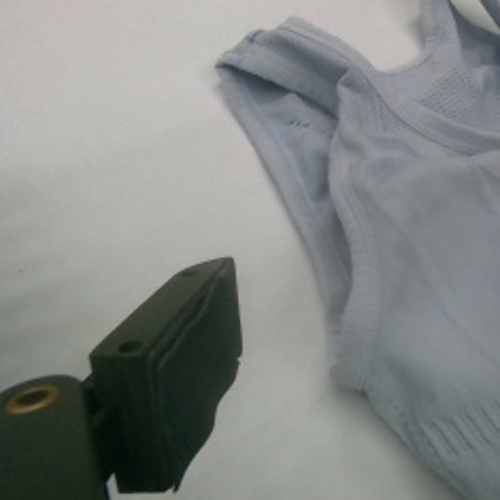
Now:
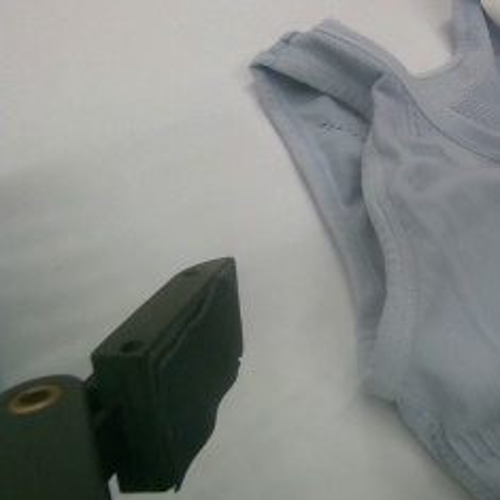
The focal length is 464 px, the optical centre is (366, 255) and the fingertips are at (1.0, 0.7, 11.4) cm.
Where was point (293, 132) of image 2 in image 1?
[260, 131]
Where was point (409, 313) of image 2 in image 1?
[374, 300]
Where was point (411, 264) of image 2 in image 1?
[376, 253]
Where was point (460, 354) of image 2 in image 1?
[428, 340]
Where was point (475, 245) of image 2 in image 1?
[441, 232]
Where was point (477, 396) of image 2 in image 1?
[448, 382]
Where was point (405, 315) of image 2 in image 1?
[370, 303]
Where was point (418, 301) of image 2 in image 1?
[383, 287]
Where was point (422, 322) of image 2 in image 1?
[387, 308]
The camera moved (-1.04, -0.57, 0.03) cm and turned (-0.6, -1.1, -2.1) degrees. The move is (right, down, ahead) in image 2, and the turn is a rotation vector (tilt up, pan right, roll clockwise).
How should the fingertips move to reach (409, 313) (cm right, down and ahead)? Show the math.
Same point in image 1: (374, 300)
Lens distortion: small
Corrected for the turn = (374, 300) rotated by (0.6, 1.1, 2.1) degrees = (381, 296)
Shift in x = 381 - 409 = -28 px
Pixels from centre = 381 - 366 = 15 px
Depth = (focal length × move right - pixels from centre × move ahead) / shift = (464 × (-1.04) - 15 × 0.03) / (-28) = (-482.56 - 0.45) / (-28) = -483.01 / (-28) = 17.3 cm
Right of the camera = (x - centre x) × depth / focal length = (409 - 366) × 17.3 / 464 = 1.6 cm
Down from the camera = (y - centre y) × depth / focal length = (313 - 255) × 17.3 / 464 = 2.2 cm
Offset = (right, down, depth) - fingertips = (1.6, 2.2, 17.3) - (1.0, 0.7, 11.4) = (0.6, 1.5, 5.9) cm
Would closing now pinch that exact spot? no
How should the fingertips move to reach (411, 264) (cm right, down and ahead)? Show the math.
Same point in image 1: (376, 253)
Lens distortion: small
Corrected for the turn = (376, 253) rotated by (0.6, 1.1, 2.1) degrees = (385, 249)
Shift in x = 385 - 411 = -26 px
Pixels from centre = 385 - 366 = 19 px
Depth = (focal length × move right - pixels from centre × move ahead) / shift = (464 × (-1.04) - 19 × 0.03) / (-26) = (-482.56 - 0.57) / (-26) = -483.13 / (-26) = 18.6 cm
Right of the camera = (x - centre x) × depth / focal length = (411 - 366) × 18.6 / 464 = 1.8 cm
Down from the camera = (y - centre y) × depth / focal length = (264 - 255) × 18.6 / 464 = 0.4 cm
Offset = (right, down, depth) - fingertips = (1.8, 0.4, 18.6) - (1.0, 0.7, 11.4) = (0.8, -0.3, 7.2) cm
Would closing now pinch that exact spot? no
